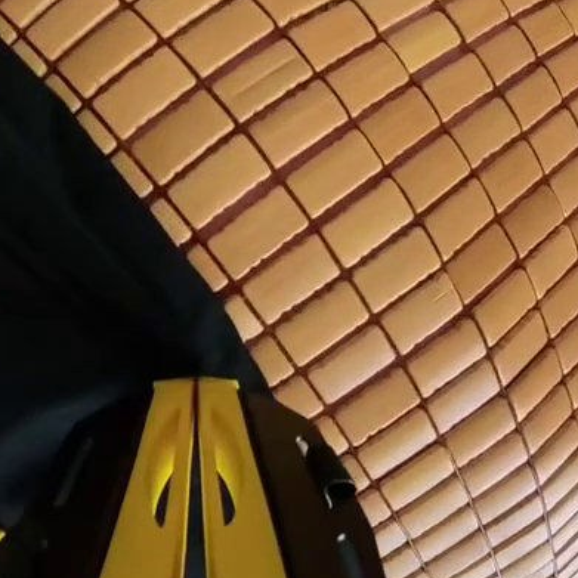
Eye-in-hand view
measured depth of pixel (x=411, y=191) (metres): 0.17
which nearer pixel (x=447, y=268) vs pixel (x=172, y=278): pixel (x=172, y=278)
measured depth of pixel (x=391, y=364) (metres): 0.17
